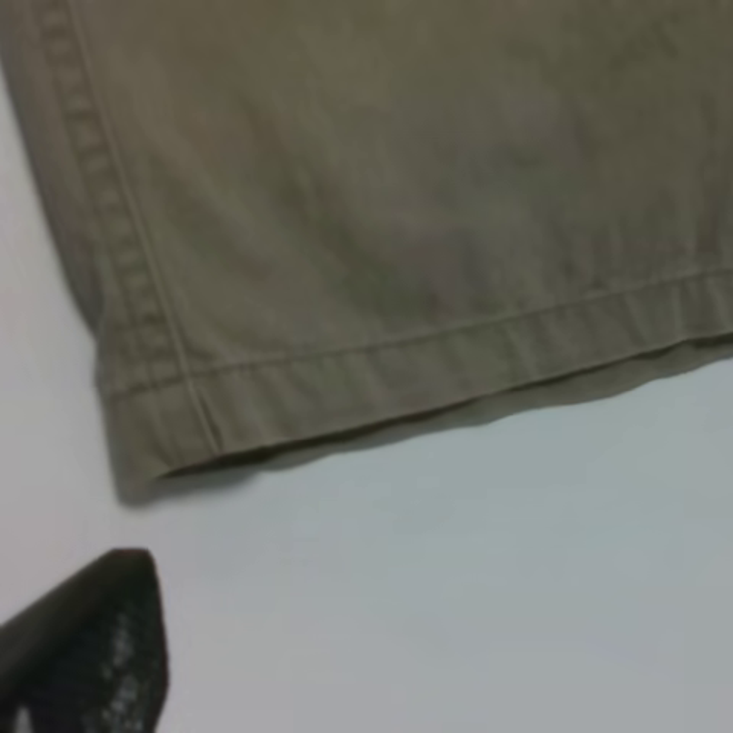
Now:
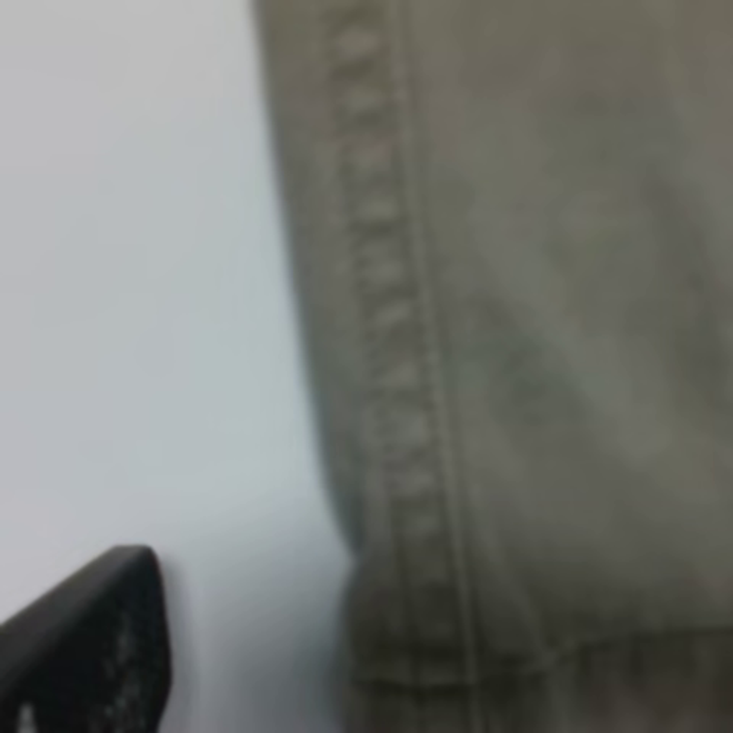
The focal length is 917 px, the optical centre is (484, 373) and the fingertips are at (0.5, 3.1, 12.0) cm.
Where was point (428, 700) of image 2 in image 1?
[161, 388]
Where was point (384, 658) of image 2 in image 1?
[129, 366]
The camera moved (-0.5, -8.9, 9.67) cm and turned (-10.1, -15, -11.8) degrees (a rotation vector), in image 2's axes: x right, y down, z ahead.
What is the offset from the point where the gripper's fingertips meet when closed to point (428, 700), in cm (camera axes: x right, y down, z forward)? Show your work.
In image 1: (161, 388)
Lens distortion: small
With the camera's turn undone = (161, 388) rotated by (10.1, 15, 11.8) degrees = (429, 189)
Disparity in y = 189 − 700 = -511 px
Pixels from centre = 189 − 373 = -184 px
Depth = (focal length × move down − pixels from centre × move ahead) / disparity = (917 × (-8.9) − (-184) × 9.67) / (-511) = (-8161.3 − (-1779.28)) / (-511) = -6382.02 / (-511) = 12.5 cm
Right of the camera = (x − centre x) × depth / focal length = (428 − 484) × 12.5 / 917 = -0.8 cm
Down from the camera = (y − centre y) × depth / focal length = (700 − 373) × 12.5 / 917 = 4.5 cm
Offset = (right, down, depth) − fingertips = (-0.8, 4.5, 12.5) − (0.5, 3.1, 12.0) = (-1.3, 1.4, 0.5) cm
Between the fingers? maybe
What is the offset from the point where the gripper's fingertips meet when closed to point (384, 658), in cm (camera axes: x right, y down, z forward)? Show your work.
In image 1: (129, 366)
Lens distortion: small
With the camera's turn undone = (129, 366) rotated by (10.1, 15, 11.8) degrees = (404, 162)
Disparity in y = 162 − 658 = -496 px
Pixels from centre = 162 − 373 = -211 px
Depth = (focal length × move down − pixels from centre × move ahead) / disparity = (917 × (-8.9) − (-211) × 9.67) / (-496) = (-8161.3 − (-2040.37)) / (-496) = -6120.93 / (-496) = 12.3 cm
Right of the camera = (x − centre x) × depth / focal length = (384 − 484) × 12.3 / 917 = -1.3 cm
Down from the camera = (y − centre y) × depth / focal length = (658 − 373) × 12.3 / 917 = 3.8 cm
Offset = (right, down, depth) − fingertips = (-1.3, 3.8, 12.3) − (0.5, 3.1, 12.0) = (-1.8, 0.7, 0.3) cm
Between the fingers? yes
